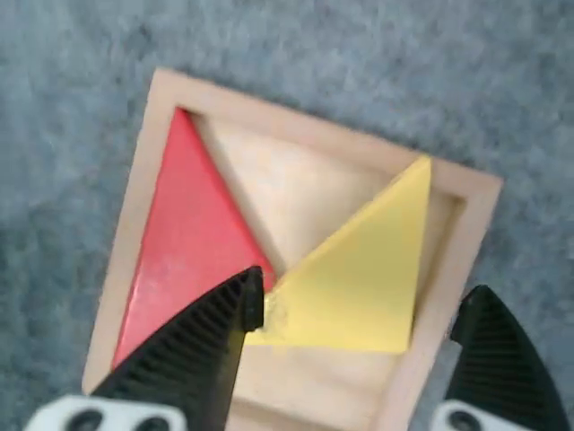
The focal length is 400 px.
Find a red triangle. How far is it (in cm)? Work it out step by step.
Pixel: (185, 248)
Edges: (143, 237), (273, 269)
Size in pixels = √((273 − 143)² + (269 − 237)²) = 134 px
Actual size ≈ 4.9 cm
Distance from the camera = focal length × actual size / size in pixels = 400 × 4.9 / 134 = 14.6 cm
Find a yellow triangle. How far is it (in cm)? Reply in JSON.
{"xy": [369, 270], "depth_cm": 13.6}
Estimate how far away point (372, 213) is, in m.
0.130
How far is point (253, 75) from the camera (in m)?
0.141
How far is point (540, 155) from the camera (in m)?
0.143
